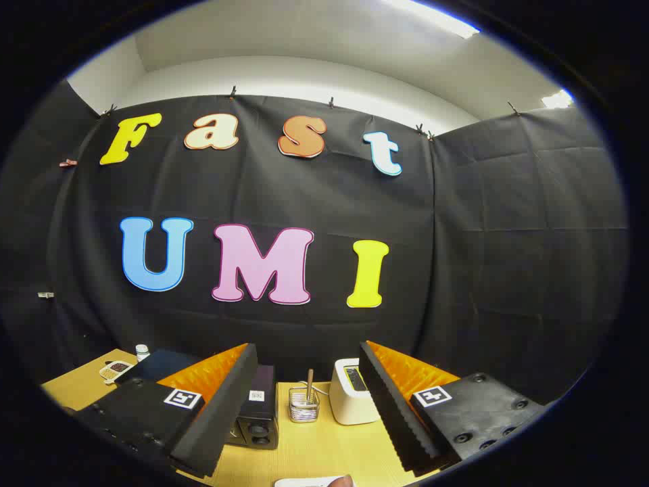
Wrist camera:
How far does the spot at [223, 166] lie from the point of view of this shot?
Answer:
0.732 m.
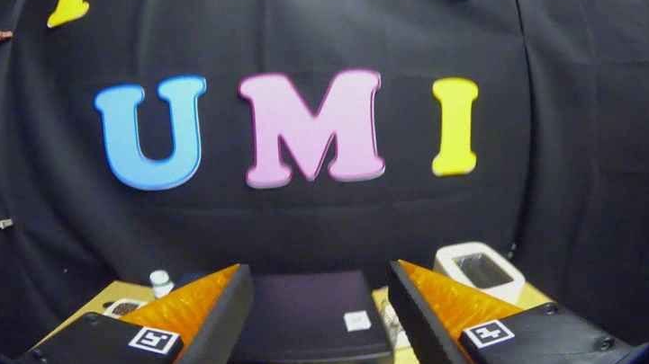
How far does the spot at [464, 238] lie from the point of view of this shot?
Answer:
0.893 m.
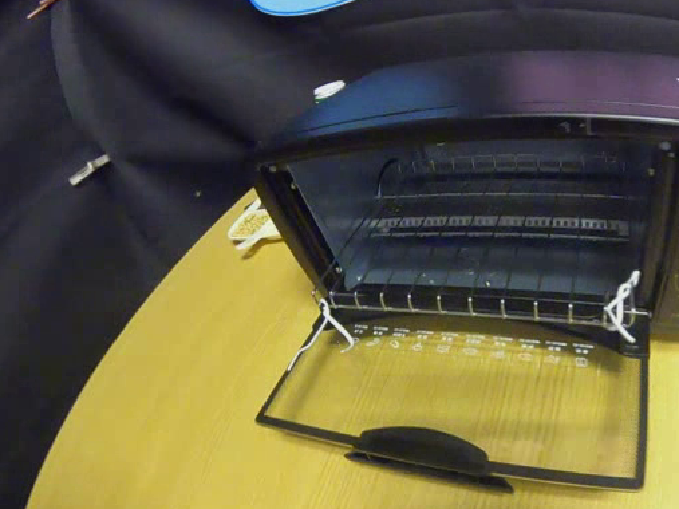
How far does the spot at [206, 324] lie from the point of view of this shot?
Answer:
0.582 m.
